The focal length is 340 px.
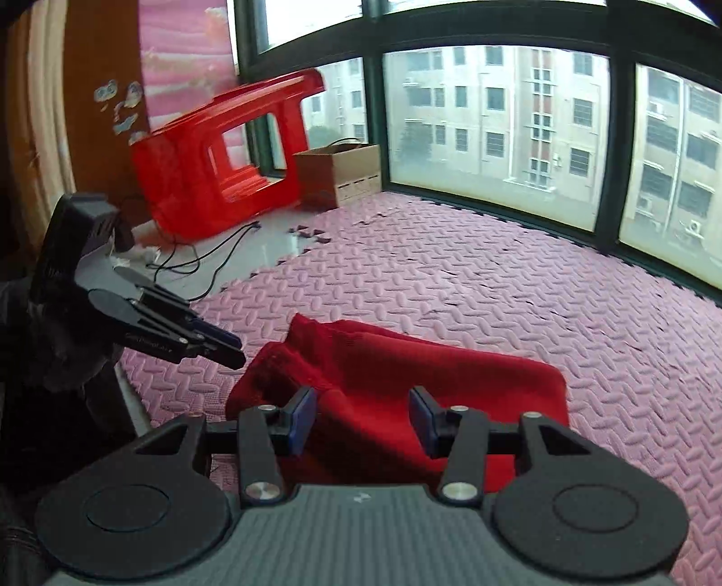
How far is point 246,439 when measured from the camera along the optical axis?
7.5 centimetres

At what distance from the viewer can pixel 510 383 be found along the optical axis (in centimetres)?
22.9

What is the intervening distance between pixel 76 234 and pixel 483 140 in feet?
2.489

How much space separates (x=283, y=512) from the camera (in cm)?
5.0

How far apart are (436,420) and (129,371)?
0.388m

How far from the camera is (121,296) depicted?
22.1cm

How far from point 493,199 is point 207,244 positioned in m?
0.656

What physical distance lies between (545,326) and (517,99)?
50.8 centimetres

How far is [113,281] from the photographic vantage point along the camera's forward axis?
23.1 centimetres

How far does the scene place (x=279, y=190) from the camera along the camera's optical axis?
82.4 centimetres

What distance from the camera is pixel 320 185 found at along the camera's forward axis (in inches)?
30.62

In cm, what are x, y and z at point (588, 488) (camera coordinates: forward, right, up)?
(4.7, 4.5, -3.4)

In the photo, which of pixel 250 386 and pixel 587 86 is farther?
pixel 587 86

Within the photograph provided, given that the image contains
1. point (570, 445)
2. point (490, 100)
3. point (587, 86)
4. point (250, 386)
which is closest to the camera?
point (570, 445)

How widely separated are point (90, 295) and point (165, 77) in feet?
3.659

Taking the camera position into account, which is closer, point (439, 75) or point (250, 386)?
point (250, 386)

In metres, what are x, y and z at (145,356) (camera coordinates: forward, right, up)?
(0.357, -0.269, -0.056)

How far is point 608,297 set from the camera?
399mm

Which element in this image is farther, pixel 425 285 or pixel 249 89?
pixel 249 89

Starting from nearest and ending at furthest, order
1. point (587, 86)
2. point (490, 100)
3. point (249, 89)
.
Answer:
point (587, 86) < point (490, 100) < point (249, 89)

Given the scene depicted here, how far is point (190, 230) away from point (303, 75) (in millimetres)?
517

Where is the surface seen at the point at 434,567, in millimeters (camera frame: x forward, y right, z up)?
(37, 11, -37)

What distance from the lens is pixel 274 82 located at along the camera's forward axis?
70.7cm
